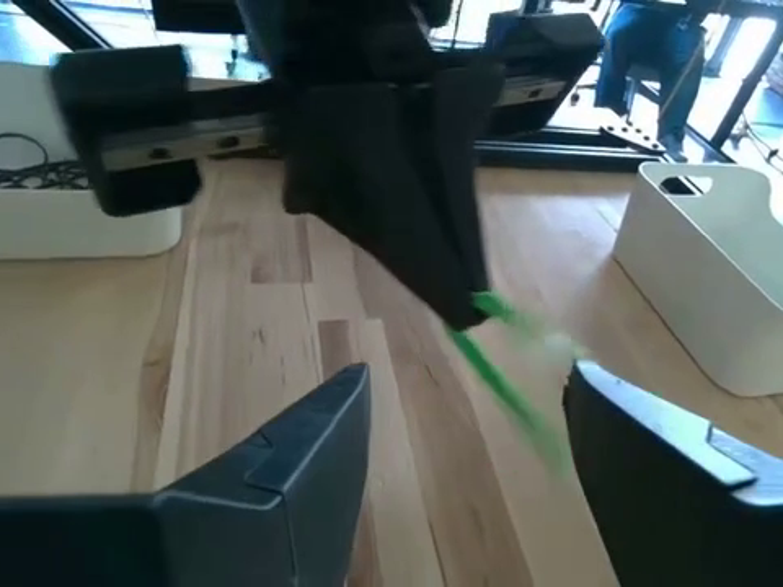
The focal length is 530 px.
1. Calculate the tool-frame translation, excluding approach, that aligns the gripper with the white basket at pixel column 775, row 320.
right by 20.7 cm and down by 7.3 cm
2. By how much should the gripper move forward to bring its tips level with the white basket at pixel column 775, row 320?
20.4 cm
